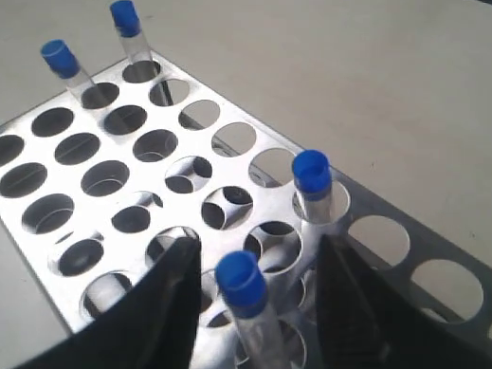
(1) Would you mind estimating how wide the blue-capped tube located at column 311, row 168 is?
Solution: approximately 1.1 cm
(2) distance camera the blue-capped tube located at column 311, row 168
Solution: approximately 14.5 cm
